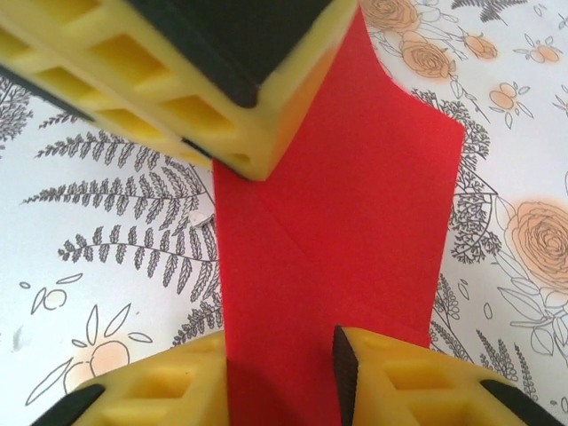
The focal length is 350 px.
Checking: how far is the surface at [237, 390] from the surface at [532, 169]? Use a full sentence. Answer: Going straight from the surface at [237, 390] to the surface at [532, 169] covers 15.6 cm.
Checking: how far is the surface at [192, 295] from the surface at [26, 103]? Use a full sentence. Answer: Going straight from the surface at [192, 295] to the surface at [26, 103] covers 9.7 cm.
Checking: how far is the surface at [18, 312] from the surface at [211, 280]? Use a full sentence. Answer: Going straight from the surface at [18, 312] to the surface at [211, 280] covers 5.4 cm.
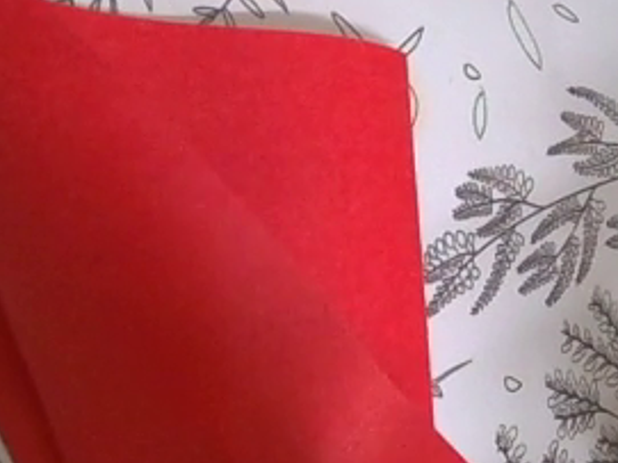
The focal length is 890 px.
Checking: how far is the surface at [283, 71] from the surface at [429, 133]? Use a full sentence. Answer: Going straight from the surface at [283, 71] to the surface at [429, 133] covers 3.2 cm.
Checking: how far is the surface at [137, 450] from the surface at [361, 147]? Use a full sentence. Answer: Going straight from the surface at [137, 450] to the surface at [361, 147] covers 5.0 cm.
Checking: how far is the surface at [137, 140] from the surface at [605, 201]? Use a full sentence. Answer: Going straight from the surface at [137, 140] to the surface at [605, 201] covers 10.6 cm.
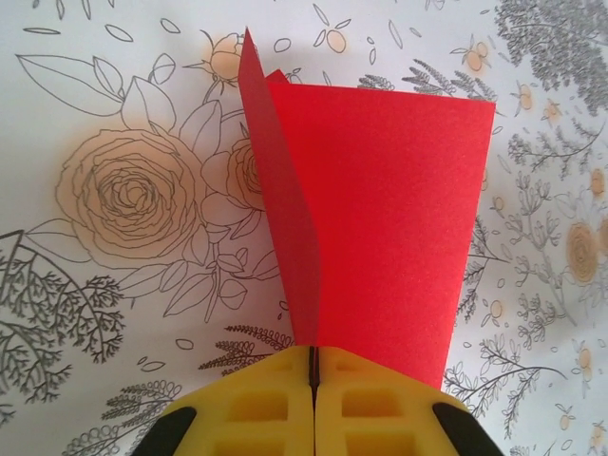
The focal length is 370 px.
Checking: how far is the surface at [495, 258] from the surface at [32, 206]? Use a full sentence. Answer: Going straight from the surface at [495, 258] to the surface at [32, 206] covers 19.4 cm.
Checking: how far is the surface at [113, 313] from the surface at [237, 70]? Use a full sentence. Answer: Going straight from the surface at [113, 313] to the surface at [237, 70] covers 8.6 cm.
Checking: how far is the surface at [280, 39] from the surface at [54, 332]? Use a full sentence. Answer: Going straight from the surface at [280, 39] to the surface at [54, 332] covers 11.9 cm.
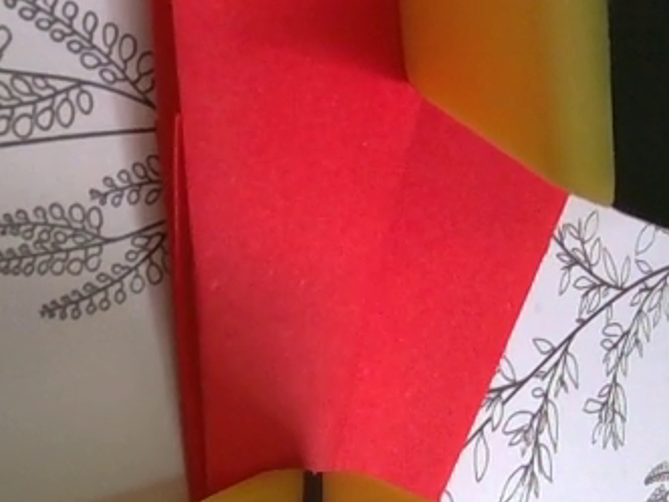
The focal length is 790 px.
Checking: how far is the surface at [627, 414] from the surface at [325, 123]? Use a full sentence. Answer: Going straight from the surface at [627, 414] to the surface at [325, 123] covers 9.1 cm.
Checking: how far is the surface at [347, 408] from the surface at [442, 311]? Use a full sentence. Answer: Going straight from the surface at [347, 408] to the surface at [442, 311] covers 2.1 cm.
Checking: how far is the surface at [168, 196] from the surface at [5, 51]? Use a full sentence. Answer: Going straight from the surface at [168, 196] to the surface at [5, 51] covers 2.3 cm.
